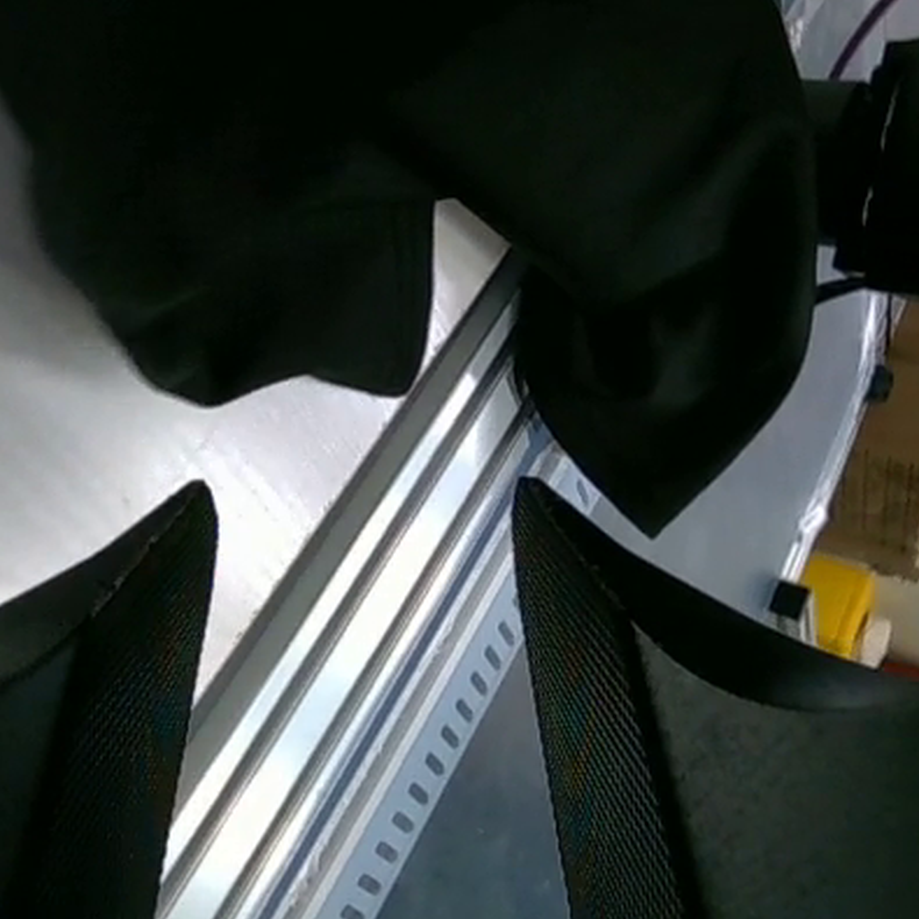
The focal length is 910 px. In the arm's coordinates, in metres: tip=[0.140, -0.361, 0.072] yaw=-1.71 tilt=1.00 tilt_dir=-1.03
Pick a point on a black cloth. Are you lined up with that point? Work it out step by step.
Black cloth: pixel (261, 40)
Where the gripper would land if lowered straight down: (126, 416)
Gap right in the picture ≈ 0.036 m
Gap up in the picture ≈ 0.073 m
Picture right, in the arm's axes = (cos(yaw), sin(yaw)) = (cos(-1.71), sin(-1.71)) = (-0.139, -0.990)
Picture up, in the arm's axes = (-sin(yaw), cos(yaw)) = (0.990, -0.139)
Move = gap right * picture right + gap up * picture up = 0.036 * (-0.139, -0.990) + 0.073 * (0.990, -0.139) = (0.067, -0.046) m
Goal = tip + move = (0.140, -0.361) + (0.067, -0.046) = (0.207, -0.407) m
Distance to move = sqrt(0.067^2 + (-0.046)^2) = 0.081 m
Lined up (within 0.02 m)? 0.081 >= 0.02, so no
